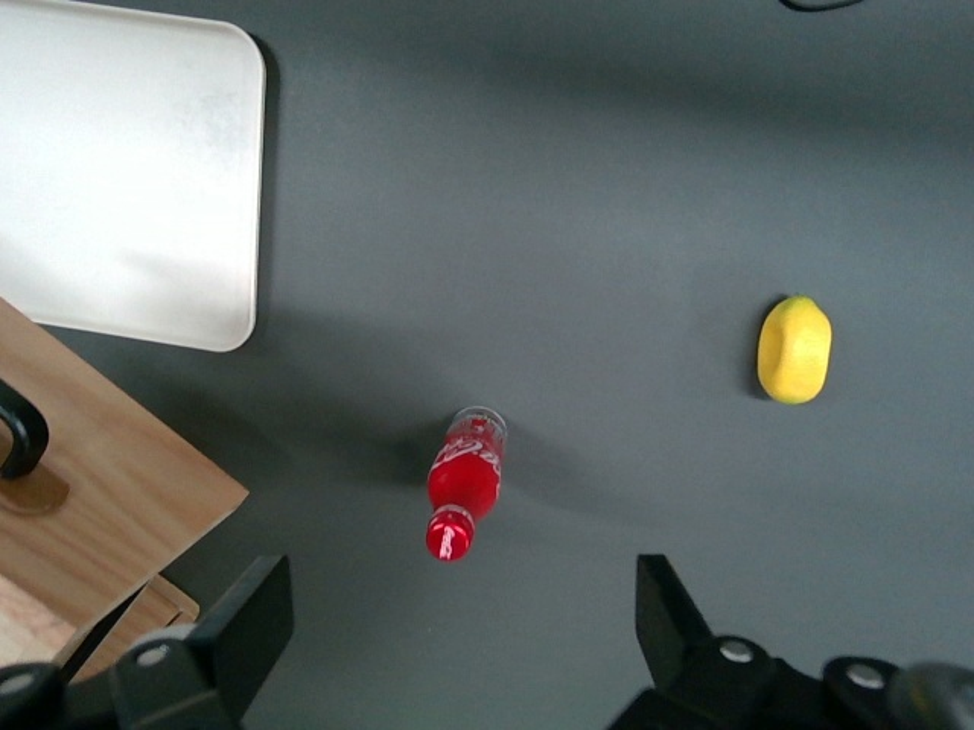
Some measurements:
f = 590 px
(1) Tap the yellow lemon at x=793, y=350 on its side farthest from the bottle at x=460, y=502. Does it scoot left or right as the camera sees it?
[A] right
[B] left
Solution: [B]
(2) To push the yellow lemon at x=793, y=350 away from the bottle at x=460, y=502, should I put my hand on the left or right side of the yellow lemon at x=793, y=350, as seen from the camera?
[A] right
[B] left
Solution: [B]
